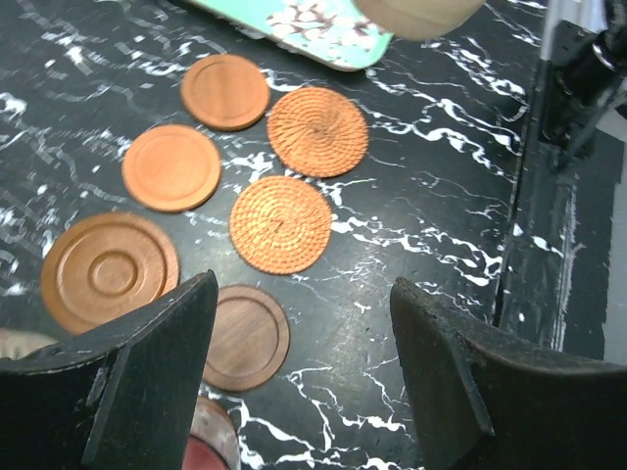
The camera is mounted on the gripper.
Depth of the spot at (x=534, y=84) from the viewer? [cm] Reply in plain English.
The range from the camera to the spot at (x=534, y=84) is 48.4 centimeters.
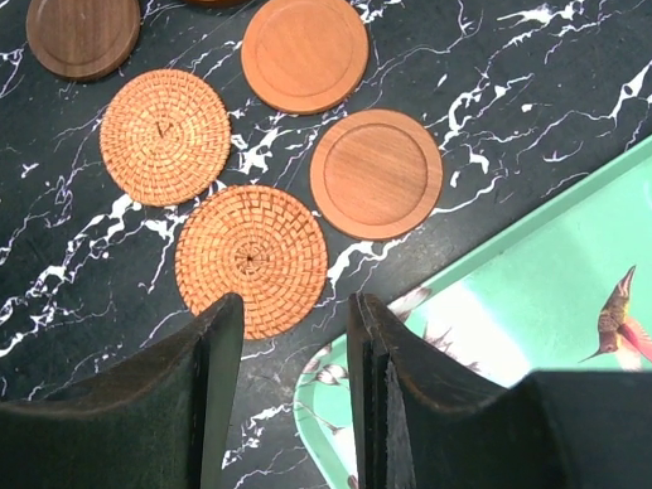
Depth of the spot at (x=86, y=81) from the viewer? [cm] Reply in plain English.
The range from the camera to the spot at (x=86, y=81) is 36.8 centimeters.
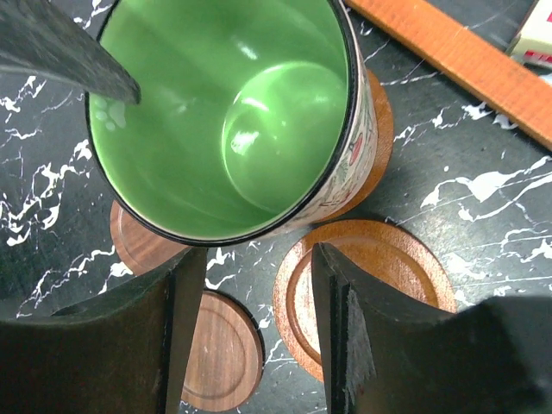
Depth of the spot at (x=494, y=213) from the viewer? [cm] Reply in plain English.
The range from the camera to the spot at (x=494, y=213) is 18.9 centimeters.
